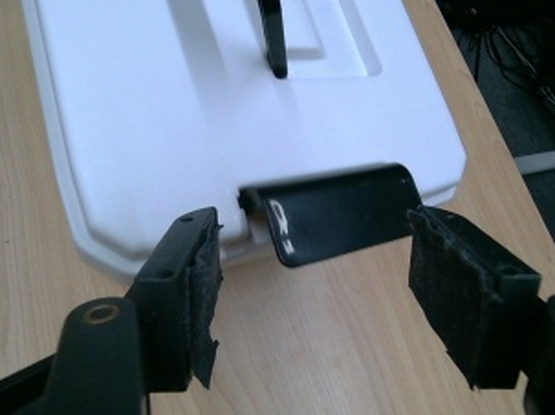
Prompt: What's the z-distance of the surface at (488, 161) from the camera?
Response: 0.41 m.

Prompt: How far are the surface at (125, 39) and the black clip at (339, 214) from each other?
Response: 0.10 m.

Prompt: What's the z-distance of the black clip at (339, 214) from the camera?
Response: 0.14 m.

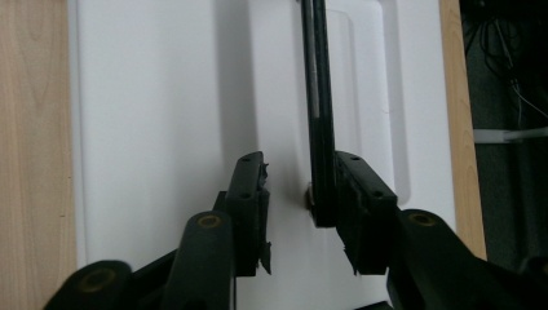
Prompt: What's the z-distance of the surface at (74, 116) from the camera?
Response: 0.21 m.

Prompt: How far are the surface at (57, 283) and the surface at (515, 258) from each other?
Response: 1.84 m.

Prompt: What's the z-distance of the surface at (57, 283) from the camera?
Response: 0.20 m.

